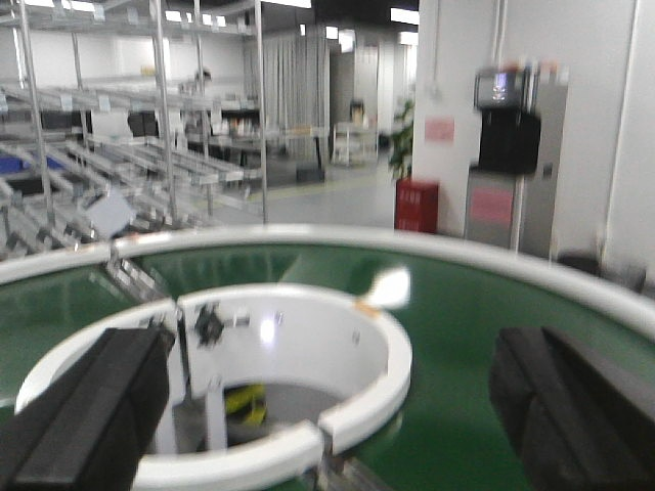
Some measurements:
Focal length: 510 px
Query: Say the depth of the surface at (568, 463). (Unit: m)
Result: Maybe 0.090 meters.
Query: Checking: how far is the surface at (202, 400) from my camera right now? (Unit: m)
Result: It's about 1.155 meters away.
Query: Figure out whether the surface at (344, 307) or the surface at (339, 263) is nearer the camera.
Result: The surface at (344, 307), it seems.
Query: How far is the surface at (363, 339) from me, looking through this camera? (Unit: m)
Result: 1.009 meters, roughly.
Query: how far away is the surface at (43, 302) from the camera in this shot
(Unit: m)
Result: Close to 1.204 meters.
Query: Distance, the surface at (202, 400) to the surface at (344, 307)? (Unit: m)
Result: I'd say 0.404 meters.
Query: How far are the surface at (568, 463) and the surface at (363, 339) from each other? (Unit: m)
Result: Somewhere around 0.937 meters.
